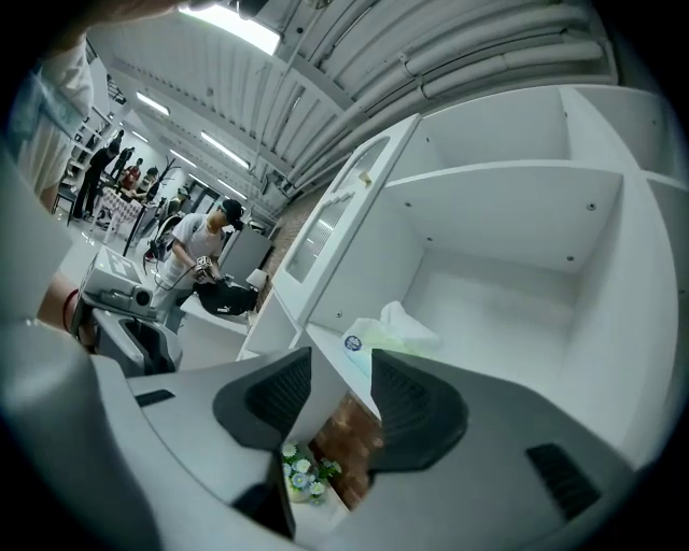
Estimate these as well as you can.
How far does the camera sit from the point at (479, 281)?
About 305 mm from the camera.
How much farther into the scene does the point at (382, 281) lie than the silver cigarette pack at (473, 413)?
No silver cigarette pack in view, so I can't say.
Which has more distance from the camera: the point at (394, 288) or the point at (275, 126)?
The point at (275, 126) is further.
